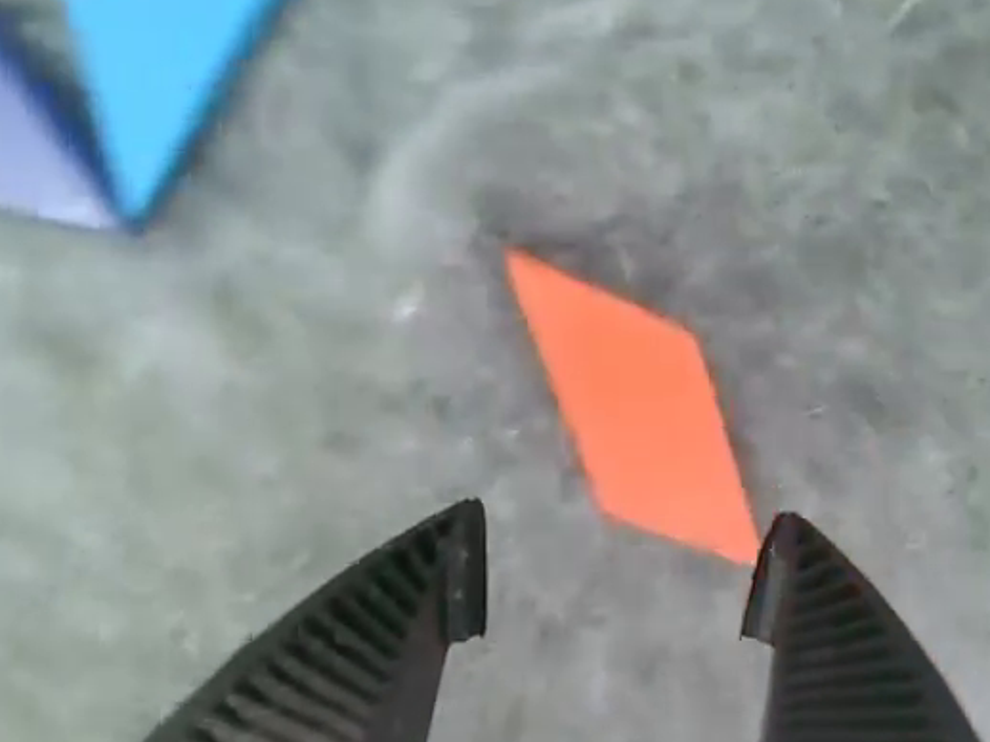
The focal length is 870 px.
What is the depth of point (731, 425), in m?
0.165
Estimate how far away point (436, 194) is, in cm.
14.8
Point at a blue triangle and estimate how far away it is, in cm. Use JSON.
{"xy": [165, 31], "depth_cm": 13.0}
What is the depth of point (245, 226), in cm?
14.7
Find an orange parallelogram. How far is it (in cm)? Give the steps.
Position in the image: (627, 371)
Edges: (570, 430), (709, 376)
Apparent size = sqrt((709 - 570)^2 + (430 - 376)^2) = 149 px
Real size: about 2.8 cm
Distance = focal length * real size / apparent size = 870 * 2.8 / 149 = 16.3 cm
